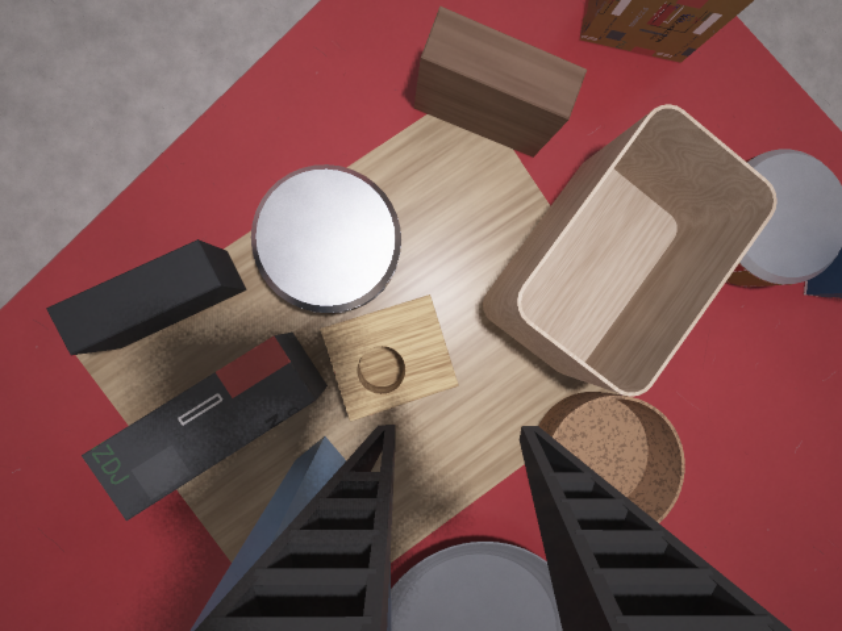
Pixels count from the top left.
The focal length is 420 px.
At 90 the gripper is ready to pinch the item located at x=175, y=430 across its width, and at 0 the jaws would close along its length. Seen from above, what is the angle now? about 33°
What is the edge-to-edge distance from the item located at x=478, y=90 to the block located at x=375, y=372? about 4.4 inches
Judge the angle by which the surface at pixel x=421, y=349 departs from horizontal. about 0°
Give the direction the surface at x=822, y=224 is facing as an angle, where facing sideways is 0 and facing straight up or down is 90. about 90°
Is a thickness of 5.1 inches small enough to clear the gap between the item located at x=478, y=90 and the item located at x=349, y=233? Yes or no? no
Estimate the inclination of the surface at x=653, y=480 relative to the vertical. about 7°
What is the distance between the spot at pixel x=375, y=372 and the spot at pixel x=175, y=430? about 4.5 inches
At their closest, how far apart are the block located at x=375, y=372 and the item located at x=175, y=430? about 0.4 inches
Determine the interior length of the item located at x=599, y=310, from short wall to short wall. about 5.1 inches
